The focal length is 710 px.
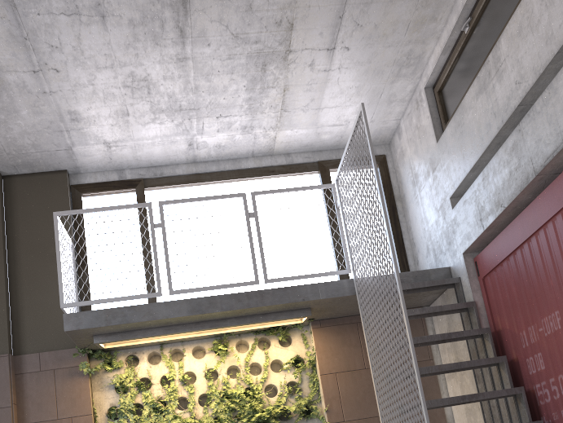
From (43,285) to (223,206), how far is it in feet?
6.86

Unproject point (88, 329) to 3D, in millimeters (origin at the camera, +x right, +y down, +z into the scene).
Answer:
(-1740, 1064, 6389)

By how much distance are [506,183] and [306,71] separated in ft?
7.46

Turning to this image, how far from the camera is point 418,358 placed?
7.32m

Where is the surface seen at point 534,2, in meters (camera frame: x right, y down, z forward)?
(1.69, -1.38, 4.96)

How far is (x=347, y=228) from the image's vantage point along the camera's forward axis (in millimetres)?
6728

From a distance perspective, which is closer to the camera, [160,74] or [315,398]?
[160,74]

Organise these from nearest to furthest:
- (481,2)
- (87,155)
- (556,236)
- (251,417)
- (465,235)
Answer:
(556,236)
(481,2)
(465,235)
(251,417)
(87,155)

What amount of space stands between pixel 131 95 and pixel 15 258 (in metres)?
2.17

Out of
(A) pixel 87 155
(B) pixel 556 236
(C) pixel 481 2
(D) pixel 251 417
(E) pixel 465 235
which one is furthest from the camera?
(A) pixel 87 155

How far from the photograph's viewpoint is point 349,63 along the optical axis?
22.5 ft

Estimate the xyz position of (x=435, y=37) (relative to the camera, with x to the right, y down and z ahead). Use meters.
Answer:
(1.40, -1.56, 6.71)

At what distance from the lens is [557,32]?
4697 millimetres

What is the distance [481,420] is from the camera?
6.39 m

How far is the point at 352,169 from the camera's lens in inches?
248

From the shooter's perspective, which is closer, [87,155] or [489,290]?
[489,290]

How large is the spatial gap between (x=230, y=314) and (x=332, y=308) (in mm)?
1060

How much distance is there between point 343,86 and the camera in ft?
23.7

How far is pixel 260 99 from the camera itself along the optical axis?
7.21 metres

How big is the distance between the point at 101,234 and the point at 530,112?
4659mm

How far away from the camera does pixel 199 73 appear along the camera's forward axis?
6.66 meters

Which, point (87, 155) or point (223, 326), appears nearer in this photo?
point (223, 326)

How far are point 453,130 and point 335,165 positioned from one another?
2022 mm
